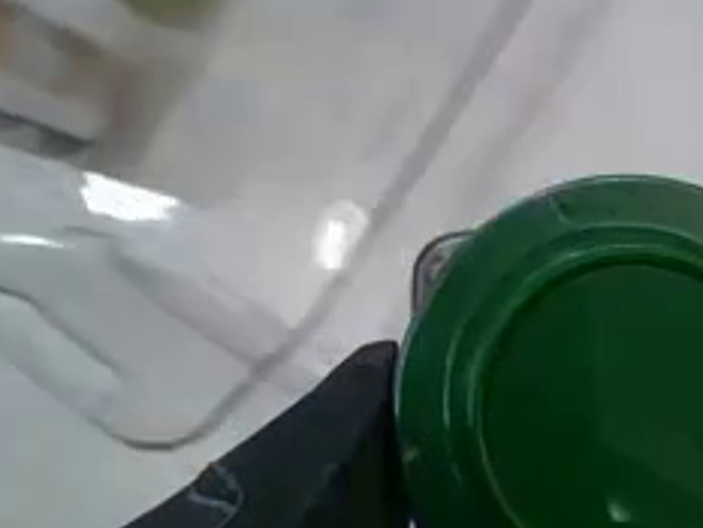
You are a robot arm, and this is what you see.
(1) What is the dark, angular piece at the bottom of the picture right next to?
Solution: It is right next to the round green object.
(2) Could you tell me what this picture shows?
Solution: A close-up of a round green object, possibly a lid, beside a dark angular piece, with a clear see-through container on a pale surface and some blurry items in the upper left corner.
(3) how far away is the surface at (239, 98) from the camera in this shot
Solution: approximately 44.7 centimeters
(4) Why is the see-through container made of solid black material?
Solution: It isn't black; the container is clear and colourless.
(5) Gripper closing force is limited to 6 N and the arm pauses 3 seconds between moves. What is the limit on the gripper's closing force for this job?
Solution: 6 N
